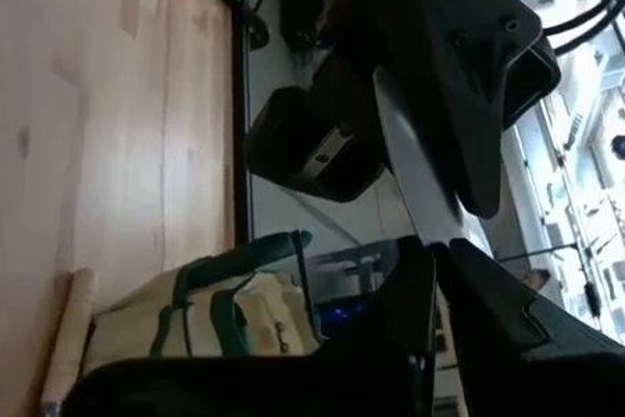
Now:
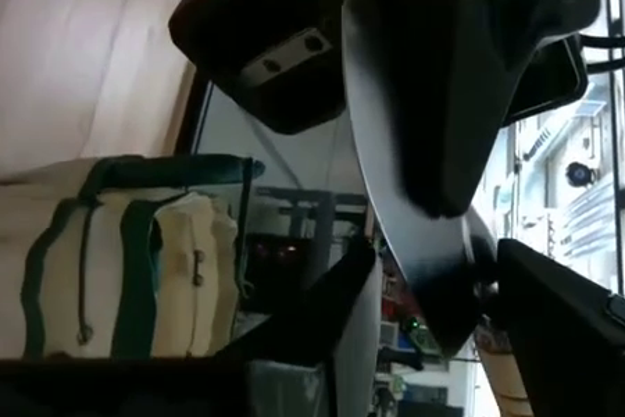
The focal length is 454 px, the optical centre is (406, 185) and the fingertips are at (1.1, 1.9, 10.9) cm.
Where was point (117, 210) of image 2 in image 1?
[204, 305]
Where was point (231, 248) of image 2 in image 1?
[303, 311]
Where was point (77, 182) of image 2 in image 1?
[168, 292]
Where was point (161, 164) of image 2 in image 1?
[228, 258]
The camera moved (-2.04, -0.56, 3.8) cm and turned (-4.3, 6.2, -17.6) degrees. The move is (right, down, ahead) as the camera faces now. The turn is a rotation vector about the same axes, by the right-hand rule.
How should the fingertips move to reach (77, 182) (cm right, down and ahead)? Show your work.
Same point in image 1: (168, 292)
Lens distortion: small, but the point shifts too little to triangulate reliably
Depth ≈ 25.5 cm
Right of the camera ≈ -18.7 cm
Down from the camera ≈ -0.2 cm
Offset = (right, down, depth) − fingertips = (-18.7, -0.2, 25.5) − (1.1, 1.9, 10.9) = (-19.8, -2.1, 14.6) cm
If I closed now, would that point be between the fingertips? no
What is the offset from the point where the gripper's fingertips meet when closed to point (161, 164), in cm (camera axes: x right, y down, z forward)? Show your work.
Same point in image 1: (228, 258)
Lens distortion: small
Without the rotation = (228, 258) rotated by (4.3, -6.2, 17.6) degrees = (161, 159)
Shift in y = 159 − 164 = -5 px, too small to triangulate
Depth ≈ 26.5 cm
Right of the camera = (x − centre x) × depth ÷ focal length = (161 − 406) × 26.5 ÷ 454 = -14.3 cm
Down from the camera = (y − centre y) × depth ÷ focal length = (164 − 185) × 26.5 ÷ 454 = -1.2 cm
Offset = (right, down, depth) − fingertips = (-14.3, -1.2, 26.5) − (1.1, 1.9, 10.9) = (-15.4, -3.1, 15.6) cm
If I closed now, would that point be between the fingertips? no
